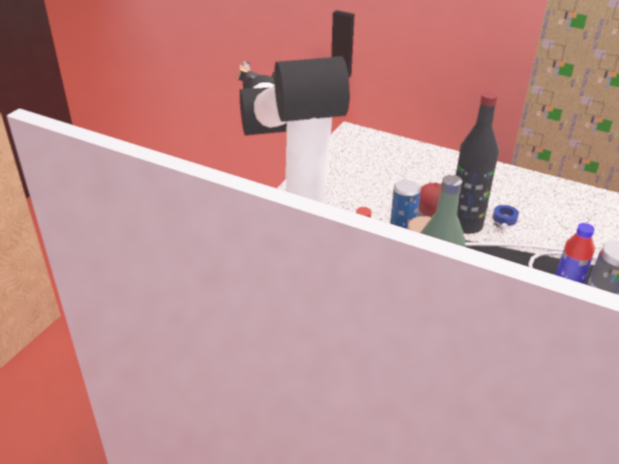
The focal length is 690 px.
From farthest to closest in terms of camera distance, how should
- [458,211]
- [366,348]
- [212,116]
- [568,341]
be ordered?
[212,116]
[458,211]
[366,348]
[568,341]

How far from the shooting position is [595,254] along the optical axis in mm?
1382

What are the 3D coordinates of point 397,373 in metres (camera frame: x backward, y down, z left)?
(-0.764, 0.157, -0.097)

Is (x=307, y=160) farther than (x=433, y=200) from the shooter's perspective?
No

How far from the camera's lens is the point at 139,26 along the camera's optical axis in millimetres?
4112

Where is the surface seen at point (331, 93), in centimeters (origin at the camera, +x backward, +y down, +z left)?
(-94.1, -18.9, -3.0)

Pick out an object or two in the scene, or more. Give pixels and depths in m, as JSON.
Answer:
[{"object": "bottle", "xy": [577, 254], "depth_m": 1.243}]

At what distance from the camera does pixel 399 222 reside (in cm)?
136.6

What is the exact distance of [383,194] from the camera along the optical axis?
155.2cm

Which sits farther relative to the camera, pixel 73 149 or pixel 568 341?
pixel 73 149

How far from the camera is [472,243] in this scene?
140.8 cm

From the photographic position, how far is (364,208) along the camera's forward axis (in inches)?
51.29

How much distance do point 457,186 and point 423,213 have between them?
16.62 inches

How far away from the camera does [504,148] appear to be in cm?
304.7

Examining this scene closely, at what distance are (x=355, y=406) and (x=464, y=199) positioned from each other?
0.677 m

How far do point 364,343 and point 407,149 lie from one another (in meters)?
1.018

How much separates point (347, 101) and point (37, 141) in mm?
406

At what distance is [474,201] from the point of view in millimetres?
1390
